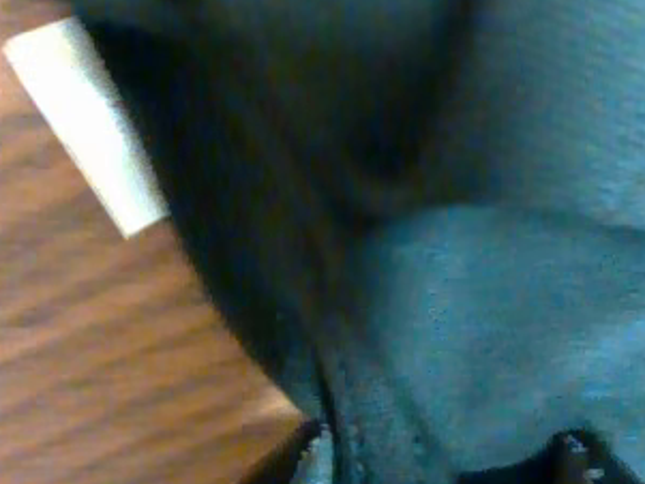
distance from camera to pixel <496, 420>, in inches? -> 3.6
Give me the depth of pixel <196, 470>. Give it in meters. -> 0.098
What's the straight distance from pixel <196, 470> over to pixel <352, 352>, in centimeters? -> 2.8
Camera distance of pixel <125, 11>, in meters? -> 0.080
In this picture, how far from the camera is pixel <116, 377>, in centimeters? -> 9.4
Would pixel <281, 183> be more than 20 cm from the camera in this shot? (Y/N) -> N.
